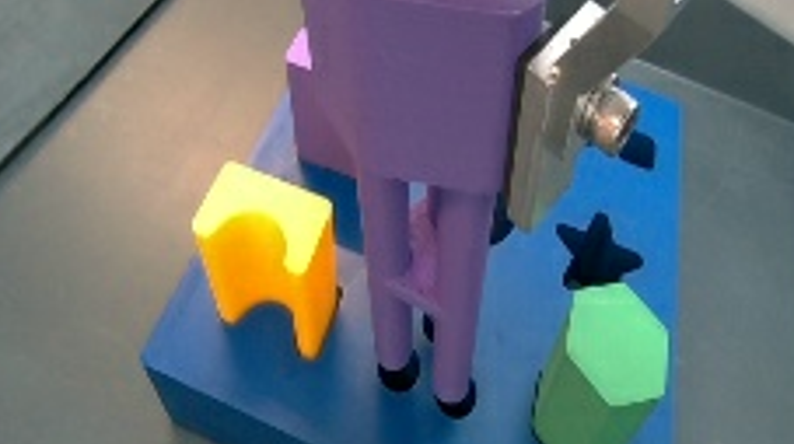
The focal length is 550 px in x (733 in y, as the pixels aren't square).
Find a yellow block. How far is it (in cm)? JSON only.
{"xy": [260, 235], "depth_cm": 22.4}
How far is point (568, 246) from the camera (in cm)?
29.9
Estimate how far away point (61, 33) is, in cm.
36.8
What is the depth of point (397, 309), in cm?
19.6
